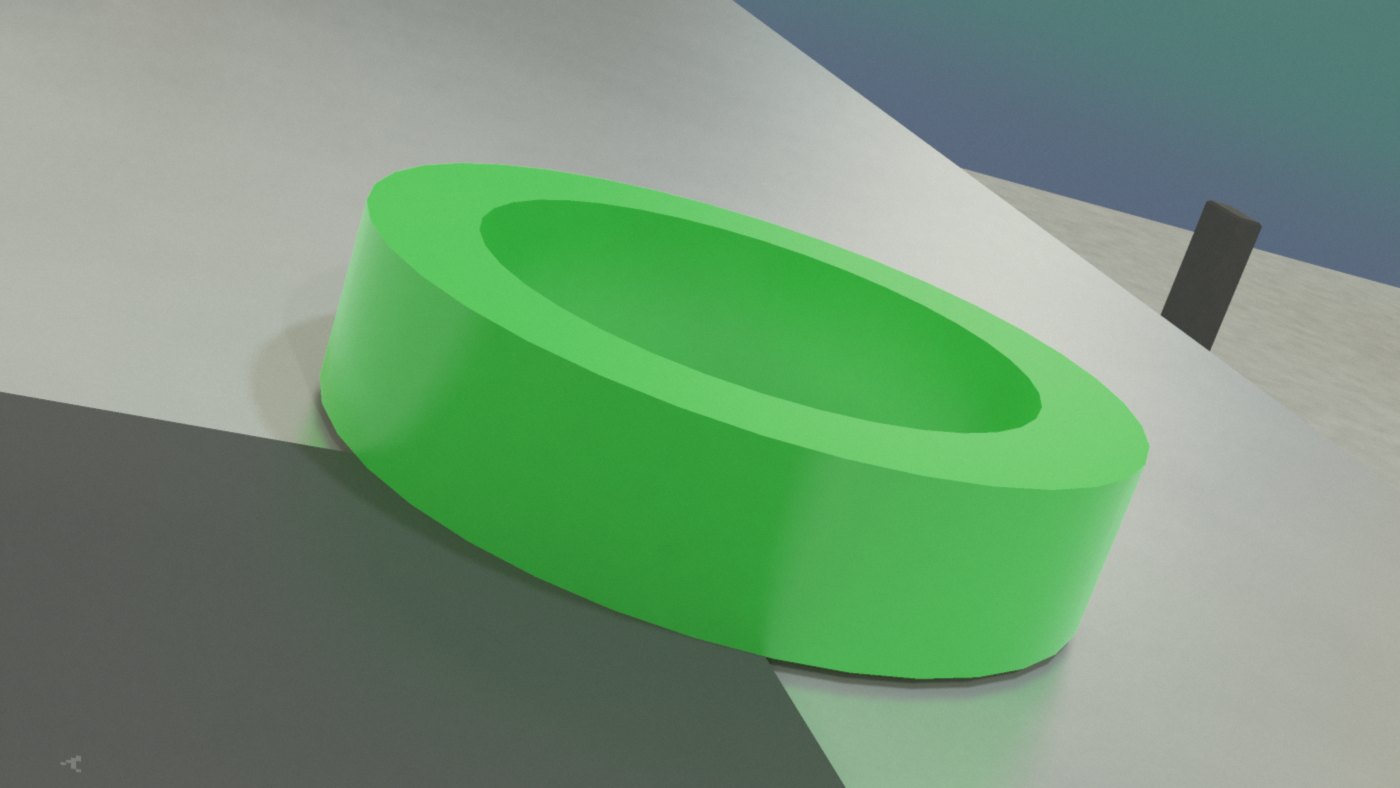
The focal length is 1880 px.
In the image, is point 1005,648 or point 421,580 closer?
point 421,580

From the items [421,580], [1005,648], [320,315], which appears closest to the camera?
[421,580]

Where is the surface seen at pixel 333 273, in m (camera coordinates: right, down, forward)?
(-0.056, -0.018, 0.286)

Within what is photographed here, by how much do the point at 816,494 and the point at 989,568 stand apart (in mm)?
24

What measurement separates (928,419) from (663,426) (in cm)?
8.5

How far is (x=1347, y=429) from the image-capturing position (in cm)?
335.9

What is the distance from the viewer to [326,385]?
0.756ft

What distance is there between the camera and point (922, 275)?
1.371 ft

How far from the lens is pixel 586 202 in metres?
0.268

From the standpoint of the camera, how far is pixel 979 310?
0.281m

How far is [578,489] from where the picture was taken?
7.85 inches

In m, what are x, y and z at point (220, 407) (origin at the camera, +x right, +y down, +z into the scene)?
(-0.057, 0.002, 0.224)

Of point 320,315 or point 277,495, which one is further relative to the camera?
point 320,315

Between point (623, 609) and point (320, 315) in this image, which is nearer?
point (623, 609)

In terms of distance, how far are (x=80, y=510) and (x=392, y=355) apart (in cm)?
4.2

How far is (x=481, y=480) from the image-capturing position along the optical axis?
204mm

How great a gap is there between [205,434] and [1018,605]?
0.094 meters

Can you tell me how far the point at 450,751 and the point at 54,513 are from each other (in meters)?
0.049

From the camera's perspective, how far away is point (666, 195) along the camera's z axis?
0.289m

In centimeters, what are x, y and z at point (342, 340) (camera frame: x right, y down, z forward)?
(-4.3, -0.6, 22.7)

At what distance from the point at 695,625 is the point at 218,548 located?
50 mm

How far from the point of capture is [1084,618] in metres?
0.248

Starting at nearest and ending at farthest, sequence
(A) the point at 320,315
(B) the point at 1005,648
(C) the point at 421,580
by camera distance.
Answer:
(C) the point at 421,580 → (B) the point at 1005,648 → (A) the point at 320,315
